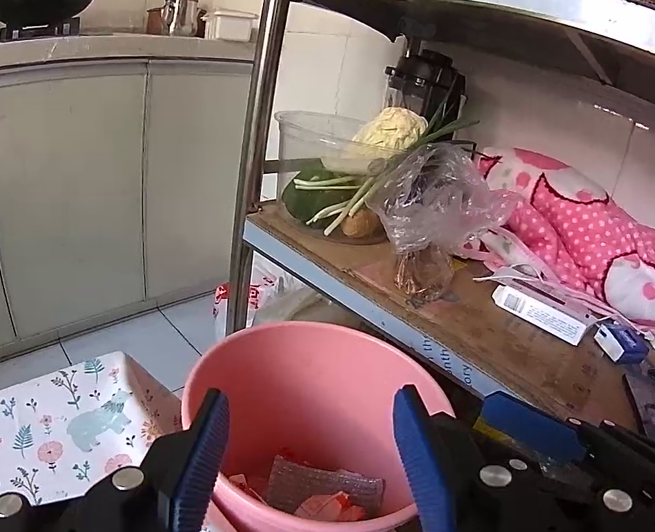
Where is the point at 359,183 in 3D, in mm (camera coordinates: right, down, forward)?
(43, -113, 573)

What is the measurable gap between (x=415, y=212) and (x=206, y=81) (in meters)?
0.76

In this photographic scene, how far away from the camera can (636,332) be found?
1.593ft

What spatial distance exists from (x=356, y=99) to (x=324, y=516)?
2.883 feet

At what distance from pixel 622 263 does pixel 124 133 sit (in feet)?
3.39

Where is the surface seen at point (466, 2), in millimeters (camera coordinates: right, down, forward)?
(139, -264, 349)

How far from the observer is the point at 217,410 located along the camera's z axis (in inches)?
4.16

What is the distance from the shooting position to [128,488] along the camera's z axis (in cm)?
6.9

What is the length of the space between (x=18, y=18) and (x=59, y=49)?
28.0 centimetres

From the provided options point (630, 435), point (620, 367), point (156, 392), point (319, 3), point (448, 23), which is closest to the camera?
point (630, 435)

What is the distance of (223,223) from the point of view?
4.062ft

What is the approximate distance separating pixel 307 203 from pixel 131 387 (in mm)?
355

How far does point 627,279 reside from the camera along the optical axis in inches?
20.30

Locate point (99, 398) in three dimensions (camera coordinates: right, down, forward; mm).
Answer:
(-196, 112, 315)

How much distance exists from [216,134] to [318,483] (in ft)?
3.06

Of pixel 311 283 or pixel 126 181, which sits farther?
pixel 126 181

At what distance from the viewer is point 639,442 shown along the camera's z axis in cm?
14.9

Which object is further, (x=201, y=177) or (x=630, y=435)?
(x=201, y=177)

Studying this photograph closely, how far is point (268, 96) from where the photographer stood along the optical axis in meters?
0.59

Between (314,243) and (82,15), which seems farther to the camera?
(82,15)

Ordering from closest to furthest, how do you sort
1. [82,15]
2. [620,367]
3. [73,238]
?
1. [620,367]
2. [73,238]
3. [82,15]

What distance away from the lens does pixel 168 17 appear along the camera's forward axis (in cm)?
106.7

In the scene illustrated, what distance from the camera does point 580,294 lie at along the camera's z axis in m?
0.55
